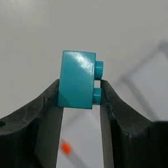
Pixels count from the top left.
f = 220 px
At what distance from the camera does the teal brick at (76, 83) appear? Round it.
12 centimetres
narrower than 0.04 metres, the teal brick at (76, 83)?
Yes
